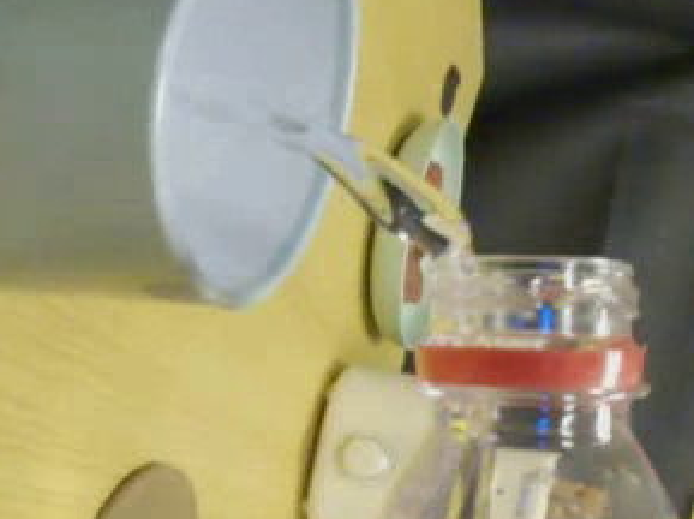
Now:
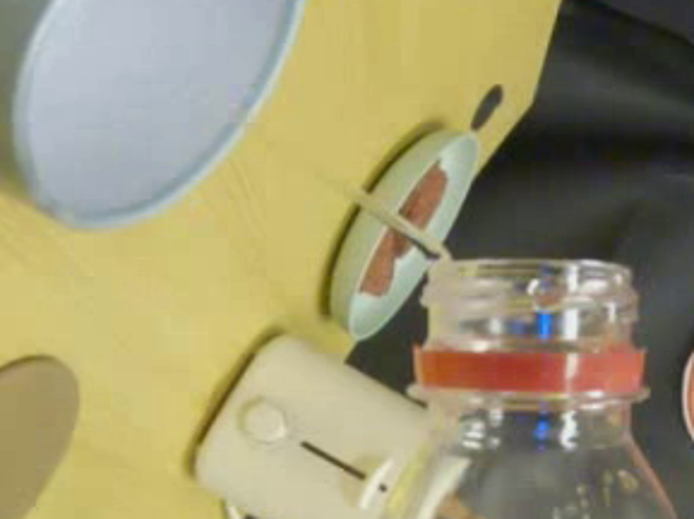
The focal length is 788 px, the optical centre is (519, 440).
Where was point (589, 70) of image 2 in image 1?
[525, 27]
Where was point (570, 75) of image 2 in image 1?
[509, 37]
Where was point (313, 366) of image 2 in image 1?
[386, 389]
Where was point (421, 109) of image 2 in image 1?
[398, 109]
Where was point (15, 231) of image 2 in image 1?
[73, 341]
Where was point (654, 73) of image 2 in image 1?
[585, 11]
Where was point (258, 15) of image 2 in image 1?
[324, 35]
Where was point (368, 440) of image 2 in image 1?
hidden
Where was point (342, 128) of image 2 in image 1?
hidden
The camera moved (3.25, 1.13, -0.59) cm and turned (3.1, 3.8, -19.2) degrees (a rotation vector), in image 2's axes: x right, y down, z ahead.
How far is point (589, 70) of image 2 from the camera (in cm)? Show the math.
Match in image 1: (525, 27)
Lens distortion: too large to triangulate
Estimated depth ≈ 99.4 cm
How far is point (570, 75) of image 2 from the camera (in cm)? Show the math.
Match in image 1: (509, 37)
Lens distortion: too large to triangulate
Estimated depth ≈ 98.6 cm
